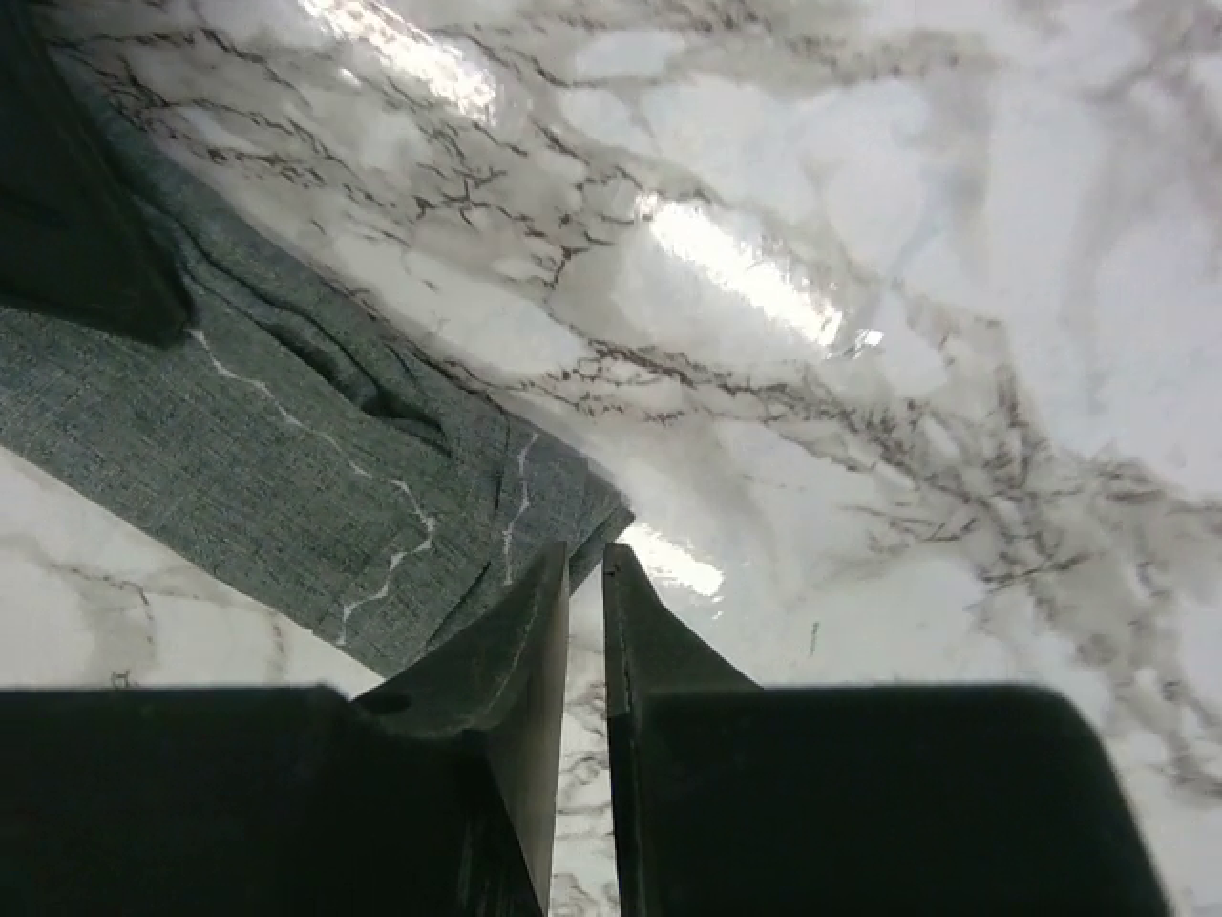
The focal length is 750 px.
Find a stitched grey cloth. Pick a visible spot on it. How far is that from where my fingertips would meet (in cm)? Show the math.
Where the fingertips would meet: pixel (585, 562), depth ~ 14.9 cm
Stitched grey cloth: pixel (291, 447), depth ~ 20.8 cm
Forward = object depth - fingertip depth = 20.8 - 14.9 = 5.9 cm
Right of the fingertips ~ -8.5 cm
Down from the fingertips ~ -2.4 cm
Total distance = sqrt(forward**2 + right**2 + down**2) = sqrt(5.9**2 + (-8.5)**2 + (-2.4)**2) = 10.6 cm
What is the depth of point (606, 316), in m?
0.22
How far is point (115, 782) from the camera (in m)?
0.03
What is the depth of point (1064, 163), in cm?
21.1
